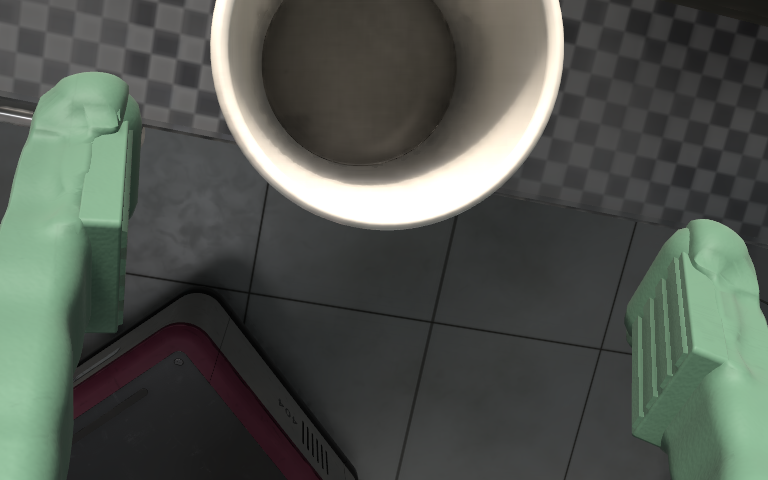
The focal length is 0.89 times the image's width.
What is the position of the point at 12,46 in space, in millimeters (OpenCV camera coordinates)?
(-125, -65, 230)

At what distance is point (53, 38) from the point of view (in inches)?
9.11

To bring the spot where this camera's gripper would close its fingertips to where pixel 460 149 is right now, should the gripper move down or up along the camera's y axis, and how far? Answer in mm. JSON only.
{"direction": "up", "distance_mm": 21}

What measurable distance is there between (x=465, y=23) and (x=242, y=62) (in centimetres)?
7.9

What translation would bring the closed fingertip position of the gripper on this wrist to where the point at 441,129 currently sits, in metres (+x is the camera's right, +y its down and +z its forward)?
(0.016, -0.032, 0.101)

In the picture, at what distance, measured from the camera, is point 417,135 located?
24.6 cm

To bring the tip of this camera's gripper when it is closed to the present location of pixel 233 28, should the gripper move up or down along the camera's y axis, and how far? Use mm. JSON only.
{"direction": "up", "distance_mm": 42}

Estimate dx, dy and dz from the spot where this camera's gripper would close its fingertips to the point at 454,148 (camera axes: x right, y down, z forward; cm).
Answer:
(1.7, -2.2, 7.0)

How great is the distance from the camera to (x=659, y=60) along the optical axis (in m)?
0.257

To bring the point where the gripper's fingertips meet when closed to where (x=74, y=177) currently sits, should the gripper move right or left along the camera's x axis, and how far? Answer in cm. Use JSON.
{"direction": "left", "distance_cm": 4.9}

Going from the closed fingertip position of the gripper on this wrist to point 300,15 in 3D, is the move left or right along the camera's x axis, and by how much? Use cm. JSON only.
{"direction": "left", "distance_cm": 3.2}

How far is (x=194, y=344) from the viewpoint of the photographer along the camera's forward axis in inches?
33.03

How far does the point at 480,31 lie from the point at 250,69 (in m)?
0.069

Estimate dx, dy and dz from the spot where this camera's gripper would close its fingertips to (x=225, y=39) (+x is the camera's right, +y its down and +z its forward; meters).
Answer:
(-0.038, -0.038, 0.012)

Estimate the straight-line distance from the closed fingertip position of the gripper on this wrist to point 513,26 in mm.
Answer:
71

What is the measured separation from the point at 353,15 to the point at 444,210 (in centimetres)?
10.4

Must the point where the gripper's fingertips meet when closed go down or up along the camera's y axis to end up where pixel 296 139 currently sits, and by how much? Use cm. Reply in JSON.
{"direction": "up", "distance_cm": 3.0}

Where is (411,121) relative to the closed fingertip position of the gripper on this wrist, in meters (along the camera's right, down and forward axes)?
(0.006, -0.037, 0.109)

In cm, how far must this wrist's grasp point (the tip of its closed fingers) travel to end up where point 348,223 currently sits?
2.7

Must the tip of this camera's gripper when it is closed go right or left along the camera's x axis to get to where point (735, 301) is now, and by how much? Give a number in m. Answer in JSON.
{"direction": "right", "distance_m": 0.057}
